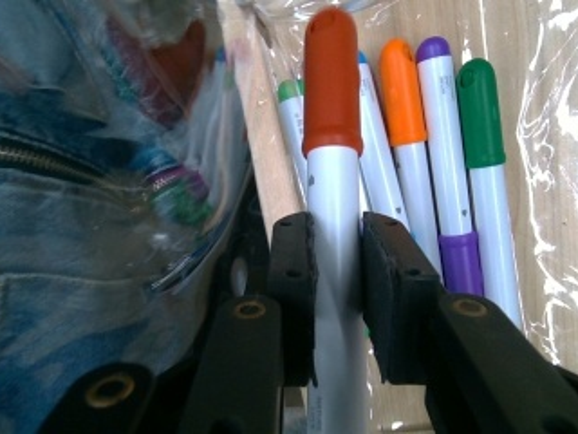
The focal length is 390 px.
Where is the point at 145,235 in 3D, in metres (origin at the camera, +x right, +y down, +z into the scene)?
(-0.082, 0.011, 0.226)

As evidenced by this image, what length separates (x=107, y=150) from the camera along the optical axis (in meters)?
0.22

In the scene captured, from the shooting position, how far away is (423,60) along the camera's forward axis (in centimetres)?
17.3

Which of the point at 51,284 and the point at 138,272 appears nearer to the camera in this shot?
the point at 51,284

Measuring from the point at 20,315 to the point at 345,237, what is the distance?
0.17 meters

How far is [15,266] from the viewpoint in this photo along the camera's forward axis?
0.17m

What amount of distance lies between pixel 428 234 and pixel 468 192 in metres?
0.03

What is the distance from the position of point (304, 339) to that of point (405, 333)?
0.063ft

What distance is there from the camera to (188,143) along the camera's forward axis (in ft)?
0.76

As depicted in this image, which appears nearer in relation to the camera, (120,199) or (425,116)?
(425,116)

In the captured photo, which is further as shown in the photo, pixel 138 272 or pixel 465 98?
pixel 138 272

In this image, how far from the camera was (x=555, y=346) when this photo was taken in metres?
0.19

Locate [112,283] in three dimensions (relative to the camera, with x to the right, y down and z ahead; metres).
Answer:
(-0.090, 0.034, 0.204)

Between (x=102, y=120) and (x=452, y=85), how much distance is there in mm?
184

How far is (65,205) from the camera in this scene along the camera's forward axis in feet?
0.60

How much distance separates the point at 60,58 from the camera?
216 millimetres

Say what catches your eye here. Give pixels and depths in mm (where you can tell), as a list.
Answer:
- orange-red cap (333, 82)
- green-capped marker (481, 116): 167 mm
- orange-capped marker (403, 89): 174 mm
- purple-capped marker (441, 116): 173 mm

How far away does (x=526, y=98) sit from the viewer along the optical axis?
176mm
